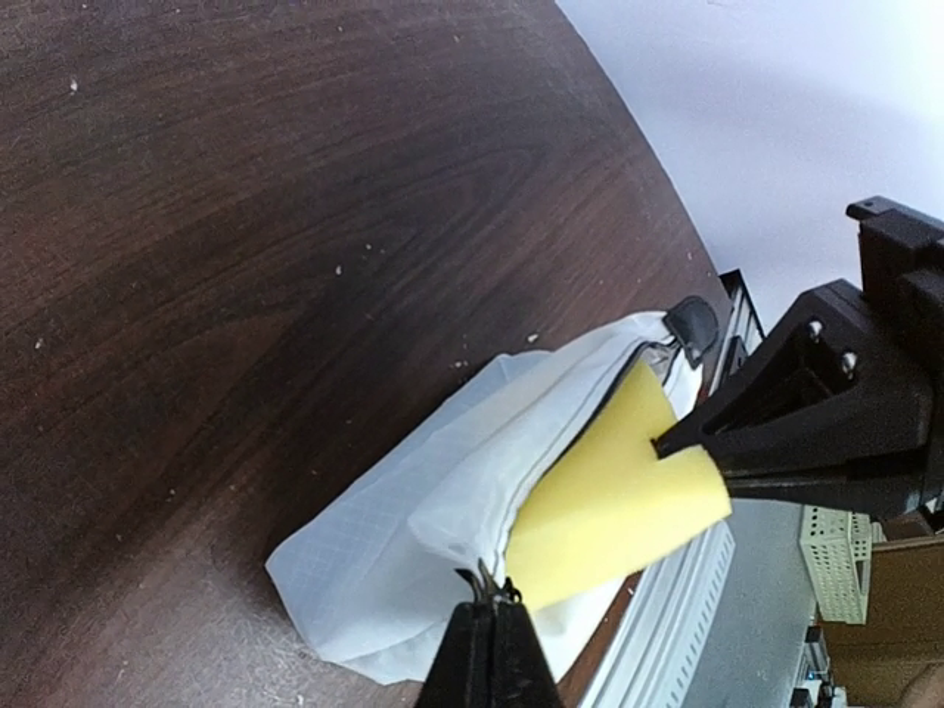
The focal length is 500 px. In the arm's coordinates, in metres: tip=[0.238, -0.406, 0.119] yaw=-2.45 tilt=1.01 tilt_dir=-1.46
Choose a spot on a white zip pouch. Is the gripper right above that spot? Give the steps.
White zip pouch: pixel (365, 578)
Spot straight below the gripper: (371, 601)
Gap right in the image ≈ -0.001 m
Gap up in the image ≈ 0.006 m
Image right, in the arm's axes = (cos(yaw), sin(yaw)) = (cos(-2.45), sin(-2.45)) = (-0.770, -0.638)
Image up, in the arm's axes = (-sin(yaw), cos(yaw)) = (0.638, -0.770)
Move = gap right × image right + gap up × image up = -0.001 × (-0.770, -0.638) + 0.006 × (0.638, -0.770) = (0.005, -0.004) m
Goal = tip + move = (0.238, -0.406) + (0.005, -0.004) = (0.243, -0.410) m
Distance to move = √(0.005² + (-0.004)²) = 0.006 m
Lined up (within 0.02 m)? 0.006 < 0.02, so yes
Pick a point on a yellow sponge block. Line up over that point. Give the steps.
Yellow sponge block: pixel (614, 508)
Spot straight below the gripper: (371, 601)
Gap right in the image ≈ 0.038 m
Gap up in the image ≈ 0.027 m
Image right, in the arm's axes = (cos(yaw), sin(yaw)) = (cos(-2.45), sin(-2.45)) = (-0.770, -0.638)
Image up, in the arm's axes = (-sin(yaw), cos(yaw)) = (0.638, -0.770)
Move = gap right × image right + gap up × image up = 0.038 × (-0.770, -0.638) + 0.027 × (0.638, -0.770) = (-0.012, -0.045) m
Goal = tip + move = (0.238, -0.406) + (-0.012, -0.045) = (0.226, -0.451) m
Distance to move = √((-0.012)² + (-0.045)²) = 0.047 m
Lined up before moving (within 0.02 m)? 0.047 ≥ 0.02, so no
